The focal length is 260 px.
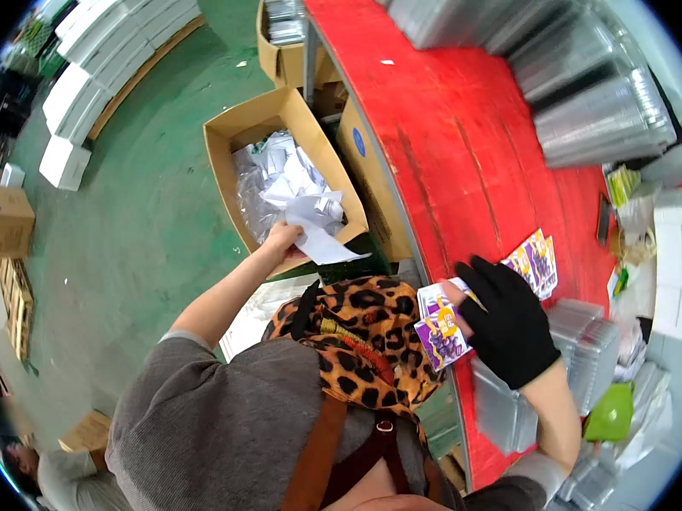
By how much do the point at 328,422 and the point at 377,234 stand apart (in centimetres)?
113.5

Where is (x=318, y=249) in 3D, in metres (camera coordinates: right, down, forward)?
(-0.043, -0.012, 0.510)

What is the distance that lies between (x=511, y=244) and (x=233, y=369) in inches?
20.25

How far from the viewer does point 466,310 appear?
0.248 meters

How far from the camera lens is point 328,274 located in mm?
1363

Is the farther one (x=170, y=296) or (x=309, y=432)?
(x=170, y=296)

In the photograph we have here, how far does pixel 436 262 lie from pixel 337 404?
28.7 centimetres

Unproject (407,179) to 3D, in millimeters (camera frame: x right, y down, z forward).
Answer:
(109, -125, 406)

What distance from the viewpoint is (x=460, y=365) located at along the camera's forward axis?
0.432 metres

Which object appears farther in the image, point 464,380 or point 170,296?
point 170,296

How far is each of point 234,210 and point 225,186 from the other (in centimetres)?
10.8

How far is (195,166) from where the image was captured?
1.237 meters

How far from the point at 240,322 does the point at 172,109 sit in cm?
135.5

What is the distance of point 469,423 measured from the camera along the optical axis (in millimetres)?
454

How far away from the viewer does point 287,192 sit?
112.6 cm

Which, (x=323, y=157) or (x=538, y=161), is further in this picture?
(x=323, y=157)

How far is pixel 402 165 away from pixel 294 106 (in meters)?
0.734

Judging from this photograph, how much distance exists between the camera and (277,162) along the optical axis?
1107 mm

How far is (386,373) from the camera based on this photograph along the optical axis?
488 millimetres

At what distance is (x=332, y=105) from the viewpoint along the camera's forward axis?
3.620 ft

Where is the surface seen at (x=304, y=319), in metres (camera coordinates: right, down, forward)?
(-0.069, 0.121, 0.483)

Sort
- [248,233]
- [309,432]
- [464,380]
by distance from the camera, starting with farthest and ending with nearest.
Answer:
[248,233]
[464,380]
[309,432]

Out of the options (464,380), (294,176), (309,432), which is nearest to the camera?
(309,432)
